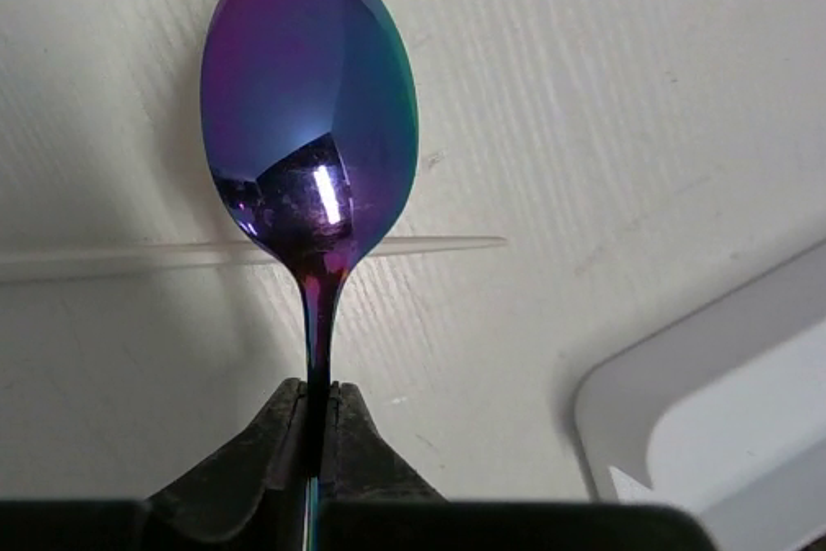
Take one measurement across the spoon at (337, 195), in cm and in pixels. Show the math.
Real span ≈ 3.7 cm
Opposite edges: (236, 221), (412, 177)
Apparent span = √((412 - 236)² + (221 - 177)²) = 181 px
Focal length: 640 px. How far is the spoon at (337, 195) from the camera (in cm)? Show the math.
Distance from the camera = focal length × real span / apparent span = 640 × 3.7 / 181 = 13.1 cm
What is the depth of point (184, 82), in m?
0.162
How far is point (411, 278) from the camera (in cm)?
19.2
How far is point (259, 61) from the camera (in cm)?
12.4
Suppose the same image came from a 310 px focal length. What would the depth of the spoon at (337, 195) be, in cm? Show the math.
Distance from the camera = focal length × real span / apparent span = 310 × 3.7 / 181 = 6.3 cm
